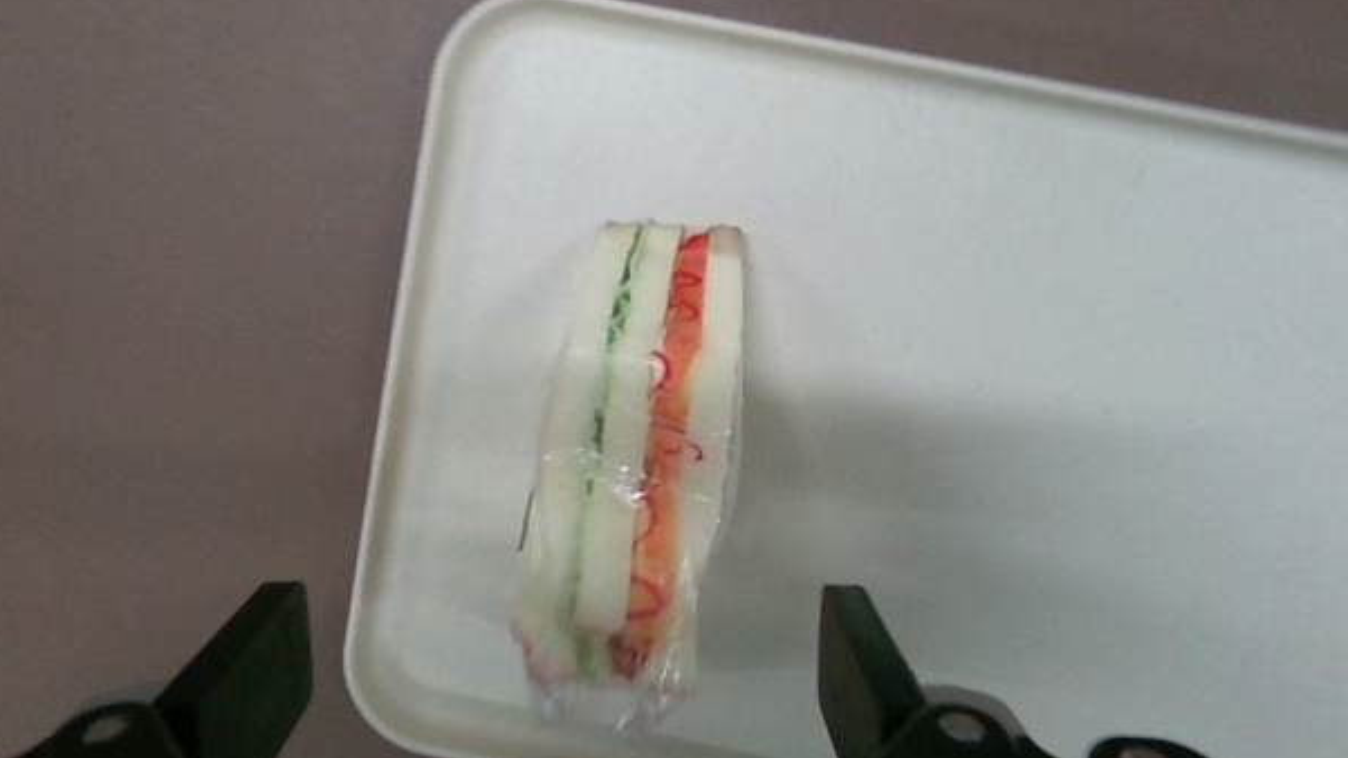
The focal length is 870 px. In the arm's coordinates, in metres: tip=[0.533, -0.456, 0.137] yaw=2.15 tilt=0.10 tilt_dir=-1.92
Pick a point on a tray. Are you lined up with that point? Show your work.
Tray: pixel (990, 333)
Where the gripper would land: (601, 505)
Offset right in the picture ≈ 0.123 m
Offset up in the picture ≈ 0.035 m
Picture right, in the arm's axes = (cos(yaw), sin(yaw)) = (cos(2.15), sin(2.15)) = (-0.547, 0.837)
Picture up, in the arm's axes = (-sin(yaw), cos(yaw)) = (-0.837, -0.547)
Move = offset right × picture right + offset up × picture up = 0.123 × (-0.547, 0.837) + 0.035 × (-0.837, -0.547) = (-0.097, 0.084) m
Target = tip + move = (0.533, -0.456) + (-0.097, 0.084) = (0.436, -0.372) m
Length of the move = √((-0.097)² + 0.084²) = 0.128 m
Lined up (within 0.02 m)? 0.128 ≥ 0.02, so no
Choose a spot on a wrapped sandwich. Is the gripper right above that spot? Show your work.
Wrapped sandwich: pixel (642, 467)
Where the gripper would land: (601, 505)
Offset right in the picture ≈ 0.010 m
Offset up in the picture ≈ 0.008 m
Picture right, in the arm's axes = (cos(yaw), sin(yaw)) = (cos(2.15), sin(2.15)) = (-0.547, 0.837)
Picture up, in the arm's axes = (-sin(yaw), cos(yaw)) = (-0.837, -0.547)
Move = offset right × picture right + offset up × picture up = 0.010 × (-0.547, 0.837) + 0.008 × (-0.837, -0.547) = (-0.012, 0.004) m
Target = tip + move = (0.533, -0.456) + (-0.012, 0.004) = (0.521, -0.452) m
Length of the move = √((-0.012)² + 0.004²) = 0.013 m
Lined up (within 0.02 m)? 0.013 < 0.02, so yes
